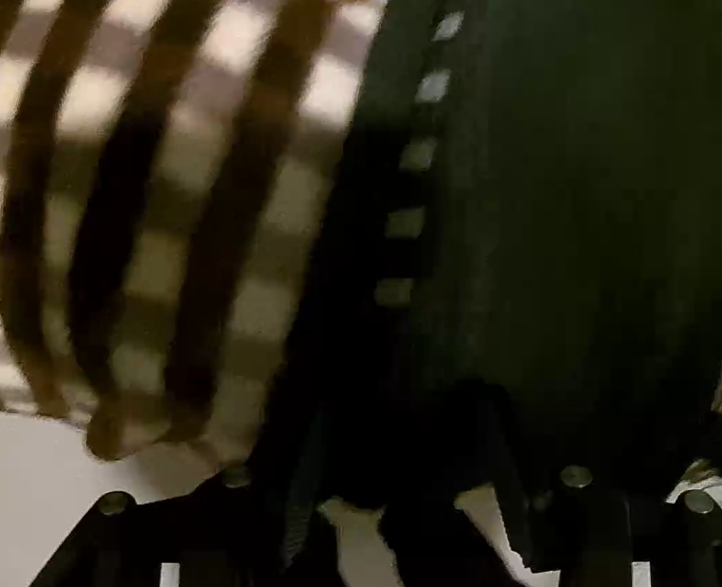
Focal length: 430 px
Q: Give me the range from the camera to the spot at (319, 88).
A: Approximately 10.4 cm.
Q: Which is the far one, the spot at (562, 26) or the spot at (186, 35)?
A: The spot at (562, 26).
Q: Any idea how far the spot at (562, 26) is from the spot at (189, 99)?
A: Approximately 12.8 cm.
